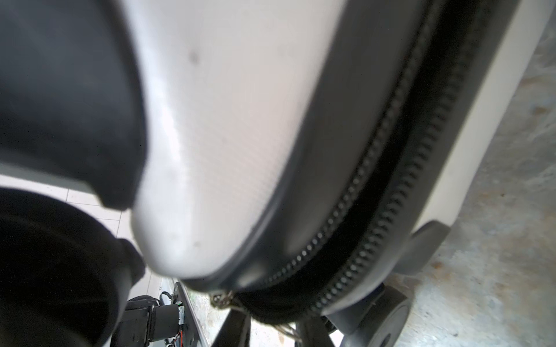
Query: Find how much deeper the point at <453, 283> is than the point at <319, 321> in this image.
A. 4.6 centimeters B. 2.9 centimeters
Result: A.
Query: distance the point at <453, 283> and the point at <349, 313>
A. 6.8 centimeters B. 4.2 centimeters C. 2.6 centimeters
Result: A.
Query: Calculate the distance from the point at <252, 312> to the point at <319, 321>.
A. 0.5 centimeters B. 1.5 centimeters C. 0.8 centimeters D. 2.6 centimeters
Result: D.
